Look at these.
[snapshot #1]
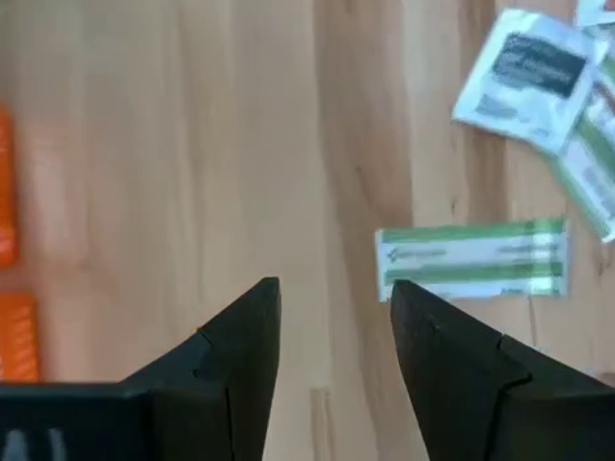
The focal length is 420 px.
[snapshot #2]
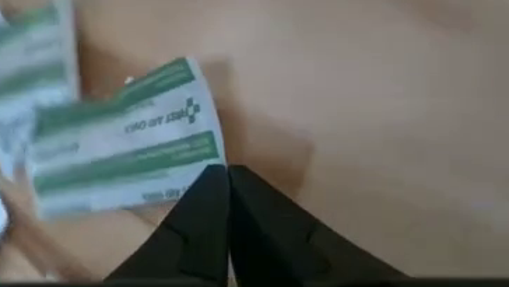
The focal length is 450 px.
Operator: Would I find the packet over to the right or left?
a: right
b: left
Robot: b: left
